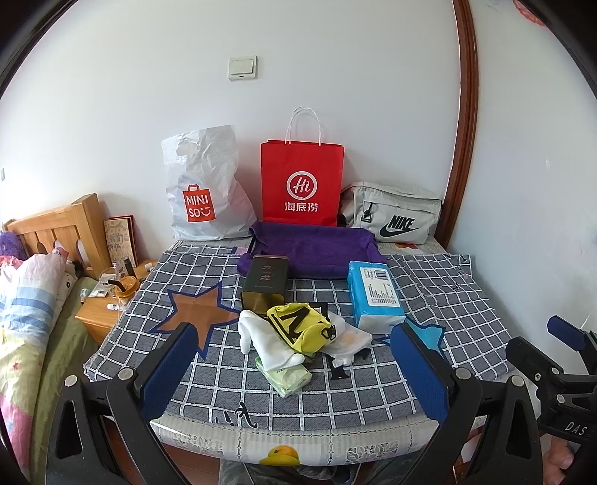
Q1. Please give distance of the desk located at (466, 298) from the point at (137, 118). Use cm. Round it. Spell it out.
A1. one hundred nineteen centimetres

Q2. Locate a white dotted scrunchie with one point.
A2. no white dotted scrunchie visible

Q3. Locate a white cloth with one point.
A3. (349, 341)

